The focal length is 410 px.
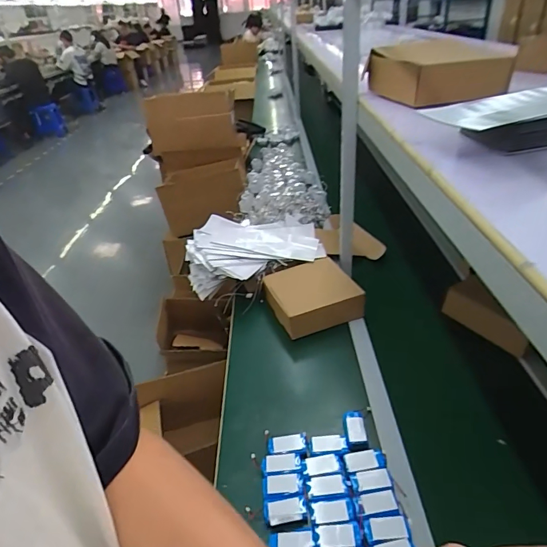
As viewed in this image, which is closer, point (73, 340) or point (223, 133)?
point (73, 340)

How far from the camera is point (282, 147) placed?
2.08m

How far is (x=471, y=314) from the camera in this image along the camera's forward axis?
36.08 inches

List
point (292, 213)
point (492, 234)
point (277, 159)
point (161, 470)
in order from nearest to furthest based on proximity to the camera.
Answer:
point (161, 470) < point (492, 234) < point (292, 213) < point (277, 159)

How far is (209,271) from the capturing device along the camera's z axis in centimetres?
109.6

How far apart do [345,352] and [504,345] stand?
334 mm

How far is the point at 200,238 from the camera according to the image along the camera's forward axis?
4.002 ft

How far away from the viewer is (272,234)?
1205 millimetres

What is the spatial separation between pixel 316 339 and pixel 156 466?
2.313 ft

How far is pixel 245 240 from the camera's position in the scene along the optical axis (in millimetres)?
1193

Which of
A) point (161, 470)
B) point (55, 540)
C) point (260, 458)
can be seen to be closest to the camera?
point (55, 540)

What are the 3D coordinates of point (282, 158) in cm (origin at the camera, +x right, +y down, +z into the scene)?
(4.2, -54.0, 193.2)

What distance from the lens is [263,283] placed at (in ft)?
3.58

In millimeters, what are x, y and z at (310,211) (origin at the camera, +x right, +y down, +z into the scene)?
(124, -209, 1386)

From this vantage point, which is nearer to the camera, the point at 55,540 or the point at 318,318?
the point at 55,540

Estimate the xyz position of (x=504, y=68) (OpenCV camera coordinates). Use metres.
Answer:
(0.395, -0.350, 0.703)

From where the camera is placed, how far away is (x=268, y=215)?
4.615ft

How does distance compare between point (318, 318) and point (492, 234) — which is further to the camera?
point (318, 318)

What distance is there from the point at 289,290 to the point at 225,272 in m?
0.18

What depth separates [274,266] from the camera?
3.657 ft

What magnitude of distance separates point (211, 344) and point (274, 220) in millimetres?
552

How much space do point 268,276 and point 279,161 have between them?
959 mm

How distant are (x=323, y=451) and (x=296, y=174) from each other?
122.9 centimetres
